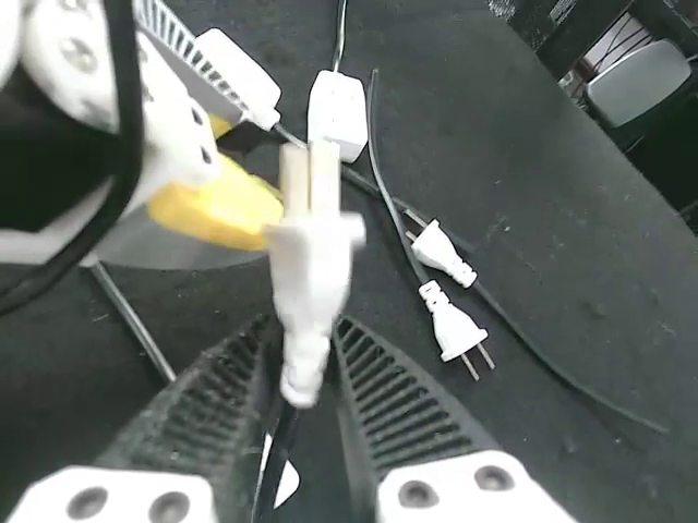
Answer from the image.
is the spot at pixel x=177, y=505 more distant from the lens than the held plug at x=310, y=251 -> no
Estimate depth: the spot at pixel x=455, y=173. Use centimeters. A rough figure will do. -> Depth: 31 cm.
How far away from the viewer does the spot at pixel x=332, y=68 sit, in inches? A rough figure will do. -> Close to 12 in.
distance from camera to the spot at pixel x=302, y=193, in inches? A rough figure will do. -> The depth is 4 in.
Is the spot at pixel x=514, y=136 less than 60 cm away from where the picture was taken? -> yes
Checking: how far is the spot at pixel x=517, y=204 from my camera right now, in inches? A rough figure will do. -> Maybe 13 in.
